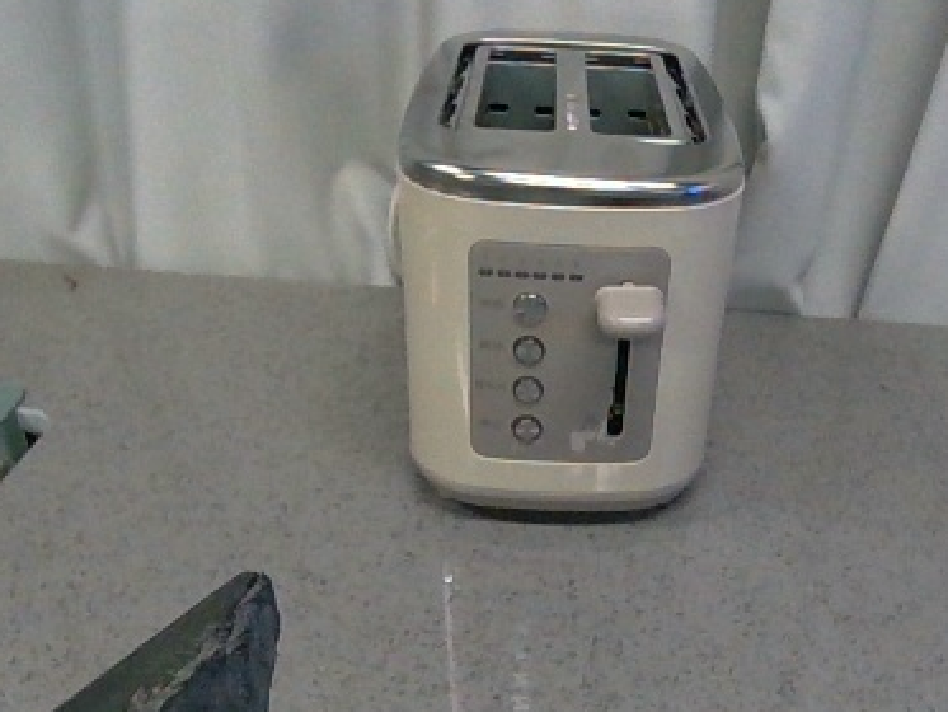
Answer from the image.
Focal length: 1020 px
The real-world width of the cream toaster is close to 14 centimeters.
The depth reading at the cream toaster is 43 centimeters.
